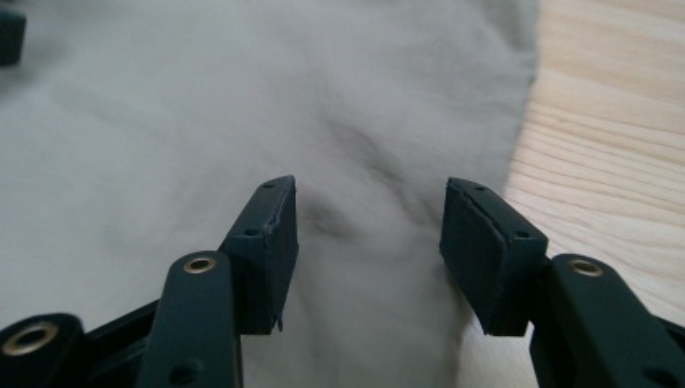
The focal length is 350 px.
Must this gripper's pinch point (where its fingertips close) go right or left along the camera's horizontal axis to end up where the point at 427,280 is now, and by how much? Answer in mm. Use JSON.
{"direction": "right", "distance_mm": 18}

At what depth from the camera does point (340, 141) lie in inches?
5.44

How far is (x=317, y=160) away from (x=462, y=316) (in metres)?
0.07

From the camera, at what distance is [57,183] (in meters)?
0.13

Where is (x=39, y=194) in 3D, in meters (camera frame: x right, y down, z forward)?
(-0.114, 0.000, 0.132)

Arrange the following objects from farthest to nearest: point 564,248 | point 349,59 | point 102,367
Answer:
point 349,59
point 564,248
point 102,367

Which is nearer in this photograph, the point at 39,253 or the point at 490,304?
the point at 490,304

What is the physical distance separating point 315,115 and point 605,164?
111 mm

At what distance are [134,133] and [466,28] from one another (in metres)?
0.15

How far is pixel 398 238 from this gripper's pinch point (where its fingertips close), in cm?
1.5

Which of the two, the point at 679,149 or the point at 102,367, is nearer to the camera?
the point at 102,367

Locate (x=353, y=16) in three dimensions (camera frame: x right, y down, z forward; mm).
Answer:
(5, -87, 172)

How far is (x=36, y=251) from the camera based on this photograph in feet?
0.40

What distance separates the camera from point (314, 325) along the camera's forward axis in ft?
0.35

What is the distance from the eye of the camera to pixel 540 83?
0.485 feet

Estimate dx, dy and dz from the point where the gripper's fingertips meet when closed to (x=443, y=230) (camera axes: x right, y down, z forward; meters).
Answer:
(0.023, 0.005, -0.002)

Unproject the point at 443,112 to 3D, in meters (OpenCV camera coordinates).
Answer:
(0.041, -0.033, 0.143)

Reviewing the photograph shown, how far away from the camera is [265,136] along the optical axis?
0.461 feet

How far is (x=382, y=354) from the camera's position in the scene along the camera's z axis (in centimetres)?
10.2

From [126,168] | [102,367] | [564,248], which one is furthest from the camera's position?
[126,168]

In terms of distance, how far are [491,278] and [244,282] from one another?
0.05 m

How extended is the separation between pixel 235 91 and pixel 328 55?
45 mm

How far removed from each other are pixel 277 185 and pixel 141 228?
0.06 meters

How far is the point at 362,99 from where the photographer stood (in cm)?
14.8

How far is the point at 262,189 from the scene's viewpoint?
0.307 ft

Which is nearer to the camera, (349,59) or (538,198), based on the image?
(538,198)

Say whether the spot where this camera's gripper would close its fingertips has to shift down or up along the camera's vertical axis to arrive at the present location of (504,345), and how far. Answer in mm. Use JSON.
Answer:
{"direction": "down", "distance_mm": 38}
